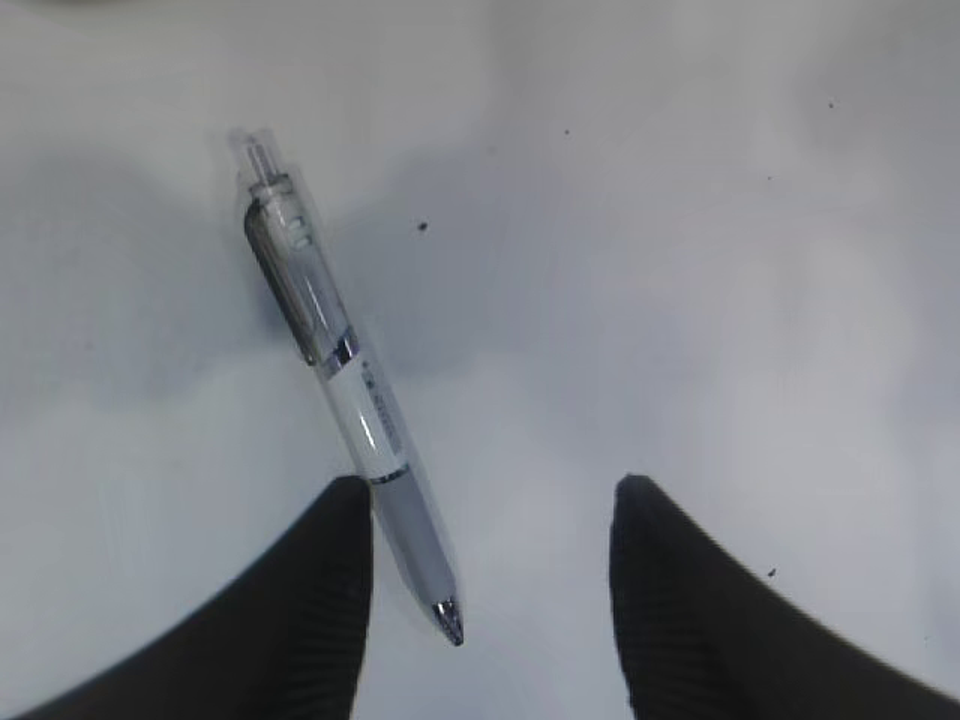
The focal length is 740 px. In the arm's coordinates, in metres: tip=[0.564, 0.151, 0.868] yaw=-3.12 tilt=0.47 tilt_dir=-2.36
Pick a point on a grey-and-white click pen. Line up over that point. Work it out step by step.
Grey-and-white click pen: pixel (351, 398)
Going straight down, the gripper lands at: (385, 438)
Error right in the picture ~ -0.009 m
Error up in the picture ~ 0.011 m
Picture right, in the arm's axes = (cos(yaw), sin(yaw)) = (cos(-3.12), sin(-3.12)) = (-1.000, -0.022)
Picture up, in the arm's axes = (-sin(yaw), cos(yaw)) = (0.022, -1.000)
Move = error right * picture right + error up * picture up = -0.009 * (-1.000, -0.022) + 0.011 * (0.022, -1.000) = (0.009, -0.011) m
New position = tip + move = (0.564, 0.151) + (0.009, -0.011) = (0.573, 0.140) m
Length of the move = sqrt(0.009**2 + (-0.011)**2) = 0.014 m
Lined up already (within 0.02 m)? 0.014 < 0.02, so yes
